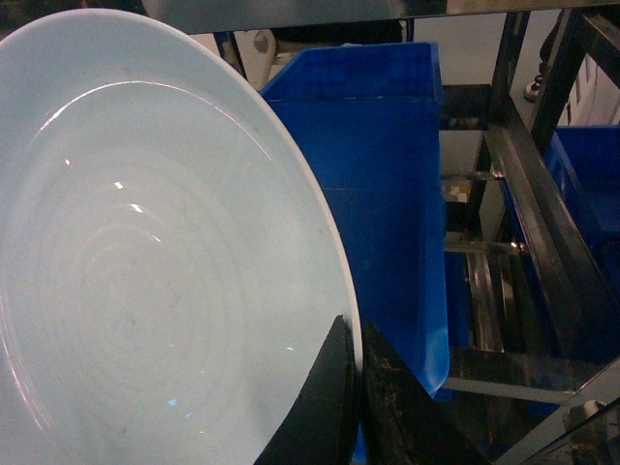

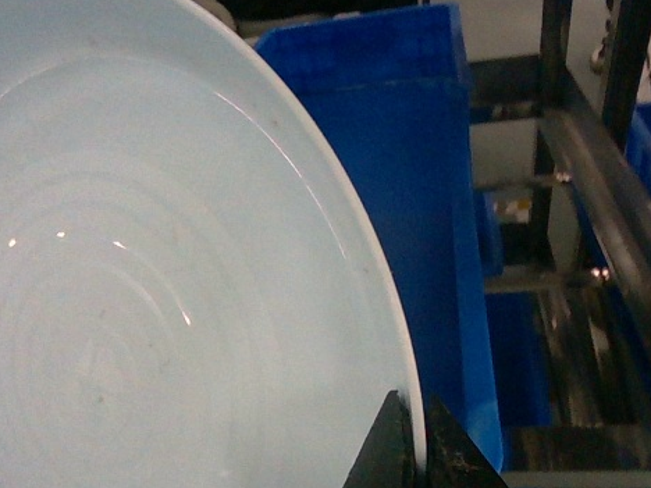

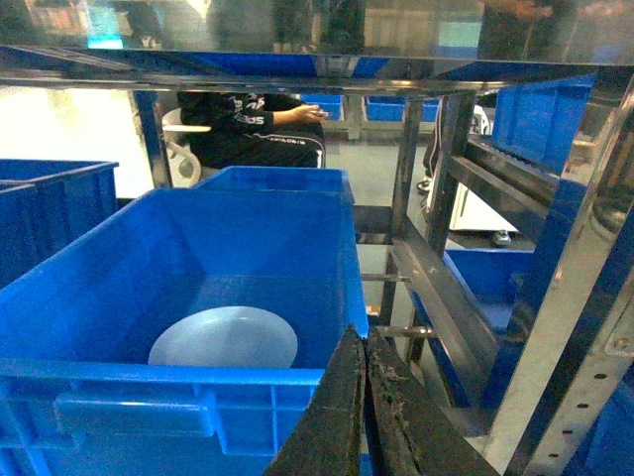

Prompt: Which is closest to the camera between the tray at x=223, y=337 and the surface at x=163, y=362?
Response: The surface at x=163, y=362

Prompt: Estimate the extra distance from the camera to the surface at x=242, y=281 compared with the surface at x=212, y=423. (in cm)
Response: 42.8 cm

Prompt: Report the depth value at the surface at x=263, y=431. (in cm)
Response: 29.0 cm

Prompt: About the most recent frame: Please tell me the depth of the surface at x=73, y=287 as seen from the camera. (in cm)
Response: 43.4 cm

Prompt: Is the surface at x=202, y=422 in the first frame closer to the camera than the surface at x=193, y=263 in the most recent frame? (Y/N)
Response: Y

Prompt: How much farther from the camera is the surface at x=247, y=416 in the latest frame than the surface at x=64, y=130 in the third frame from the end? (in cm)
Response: 15.4 cm

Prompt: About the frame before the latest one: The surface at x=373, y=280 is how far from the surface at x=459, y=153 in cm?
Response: 40.0 cm

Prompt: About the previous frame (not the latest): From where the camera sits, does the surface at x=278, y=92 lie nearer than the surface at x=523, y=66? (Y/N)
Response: Y

